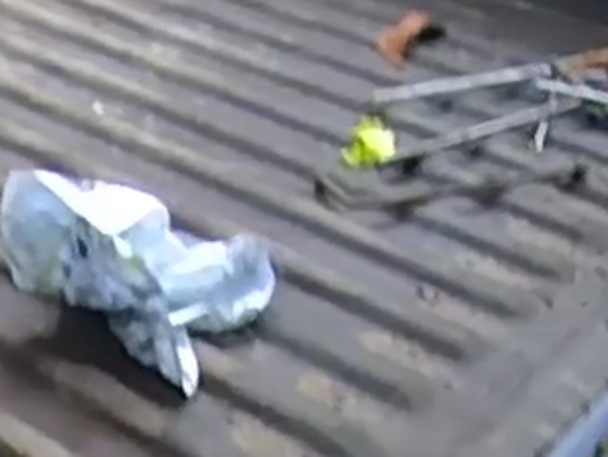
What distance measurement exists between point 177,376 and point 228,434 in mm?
63

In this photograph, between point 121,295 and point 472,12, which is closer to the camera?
point 121,295

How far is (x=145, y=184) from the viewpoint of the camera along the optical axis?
3.812 feet

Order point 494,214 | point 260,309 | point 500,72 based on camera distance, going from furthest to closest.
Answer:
1. point 500,72
2. point 494,214
3. point 260,309

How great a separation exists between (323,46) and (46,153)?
15.33 inches

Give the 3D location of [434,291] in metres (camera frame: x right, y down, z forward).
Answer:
(0.107, 0.052, 1.046)

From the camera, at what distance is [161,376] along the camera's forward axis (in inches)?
35.96

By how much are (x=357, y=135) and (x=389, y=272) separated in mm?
203

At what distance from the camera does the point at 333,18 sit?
1481mm

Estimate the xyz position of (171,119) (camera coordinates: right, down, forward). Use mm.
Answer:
(-133, -109, 1267)

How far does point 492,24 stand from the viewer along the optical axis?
1.466m

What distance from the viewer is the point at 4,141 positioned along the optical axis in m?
1.210

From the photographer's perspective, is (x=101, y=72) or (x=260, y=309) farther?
(x=101, y=72)

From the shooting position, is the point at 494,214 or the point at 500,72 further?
the point at 500,72

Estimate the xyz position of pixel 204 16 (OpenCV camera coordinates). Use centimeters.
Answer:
(-11.7, -25.1, 150.0)

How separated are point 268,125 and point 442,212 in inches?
8.89

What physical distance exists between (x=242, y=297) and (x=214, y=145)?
278mm

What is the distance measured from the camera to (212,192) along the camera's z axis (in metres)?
1.152

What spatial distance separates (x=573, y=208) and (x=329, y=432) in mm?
380

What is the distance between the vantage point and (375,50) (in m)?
1.415

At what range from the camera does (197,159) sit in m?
1.198

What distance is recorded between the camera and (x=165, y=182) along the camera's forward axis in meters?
1.165

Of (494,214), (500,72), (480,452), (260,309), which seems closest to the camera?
(480,452)
